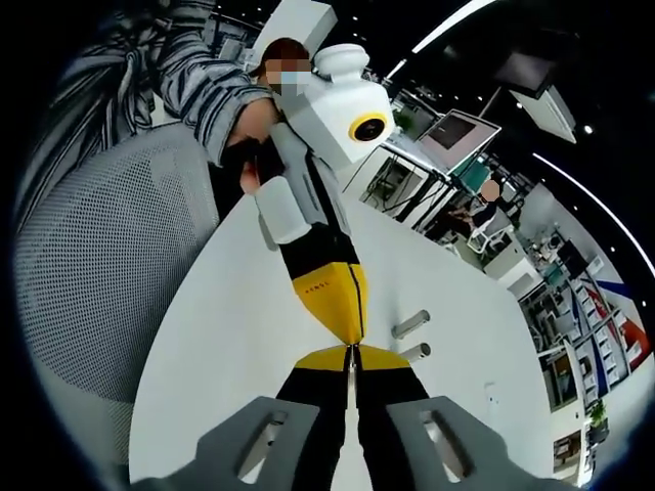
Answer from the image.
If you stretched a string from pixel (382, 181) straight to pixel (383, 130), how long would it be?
262.1 centimetres
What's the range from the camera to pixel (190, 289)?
20.6 centimetres
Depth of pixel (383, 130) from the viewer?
13.4 centimetres
